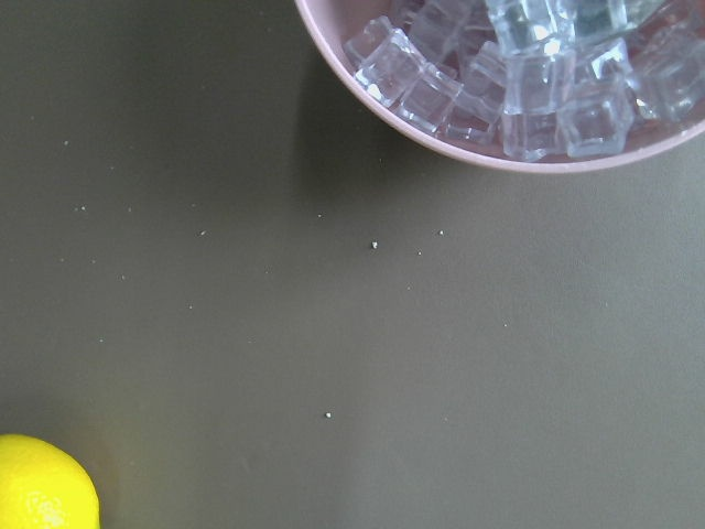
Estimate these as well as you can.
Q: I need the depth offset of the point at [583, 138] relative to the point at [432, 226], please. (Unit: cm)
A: approximately -9.0 cm
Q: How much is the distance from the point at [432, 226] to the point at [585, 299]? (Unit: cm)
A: approximately 9.3 cm
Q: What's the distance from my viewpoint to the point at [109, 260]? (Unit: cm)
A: approximately 30.2 cm
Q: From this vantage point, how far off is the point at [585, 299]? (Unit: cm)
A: approximately 28.2 cm
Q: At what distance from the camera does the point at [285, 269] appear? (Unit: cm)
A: approximately 29.5 cm
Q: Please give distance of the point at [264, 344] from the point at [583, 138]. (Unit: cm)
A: approximately 19.7 cm
